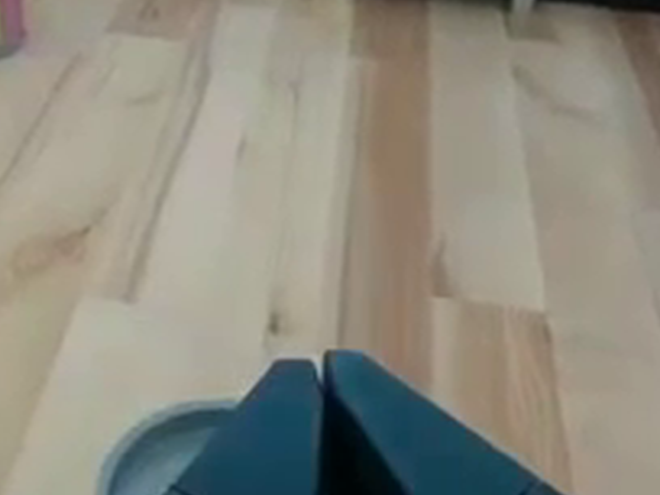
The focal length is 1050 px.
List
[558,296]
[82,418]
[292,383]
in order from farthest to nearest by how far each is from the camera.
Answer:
[558,296], [82,418], [292,383]

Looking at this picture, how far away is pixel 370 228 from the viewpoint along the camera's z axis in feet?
1.470

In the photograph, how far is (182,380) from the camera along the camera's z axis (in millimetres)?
363

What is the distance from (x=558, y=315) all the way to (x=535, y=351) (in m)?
0.024

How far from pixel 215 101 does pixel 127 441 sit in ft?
0.918

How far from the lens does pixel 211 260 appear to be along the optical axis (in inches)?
16.42

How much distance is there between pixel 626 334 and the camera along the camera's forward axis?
41.3 cm

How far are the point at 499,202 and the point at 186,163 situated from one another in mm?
141

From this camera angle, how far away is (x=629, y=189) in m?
0.495

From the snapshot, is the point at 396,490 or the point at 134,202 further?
the point at 134,202

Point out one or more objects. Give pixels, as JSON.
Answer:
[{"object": "blue-sided can", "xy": [150, 473]}]

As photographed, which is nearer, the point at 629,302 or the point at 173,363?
the point at 173,363

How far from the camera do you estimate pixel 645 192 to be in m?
0.494

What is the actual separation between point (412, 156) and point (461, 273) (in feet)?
0.279

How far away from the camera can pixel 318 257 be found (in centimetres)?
42.8

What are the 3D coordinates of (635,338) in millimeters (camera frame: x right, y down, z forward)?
(114, 34, 412)

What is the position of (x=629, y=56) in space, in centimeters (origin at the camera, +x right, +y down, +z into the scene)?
(16.5, -10.7, 60.4)

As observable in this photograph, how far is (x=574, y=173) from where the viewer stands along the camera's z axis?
500 mm
